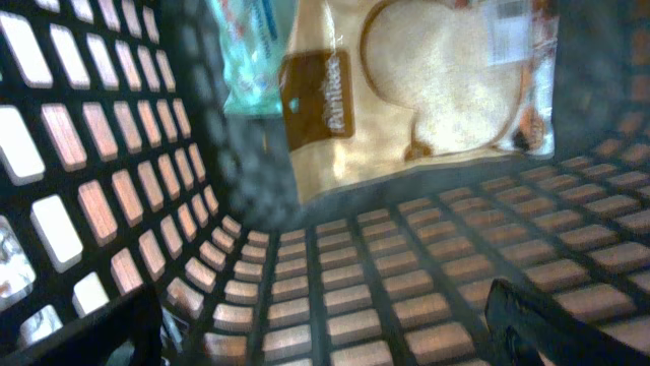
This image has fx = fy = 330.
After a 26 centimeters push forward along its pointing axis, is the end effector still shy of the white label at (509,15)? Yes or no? no
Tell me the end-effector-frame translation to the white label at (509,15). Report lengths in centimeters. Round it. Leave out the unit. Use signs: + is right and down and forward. [14, -8, 21]
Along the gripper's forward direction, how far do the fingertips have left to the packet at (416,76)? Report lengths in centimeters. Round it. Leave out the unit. 19
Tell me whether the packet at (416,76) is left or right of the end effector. right
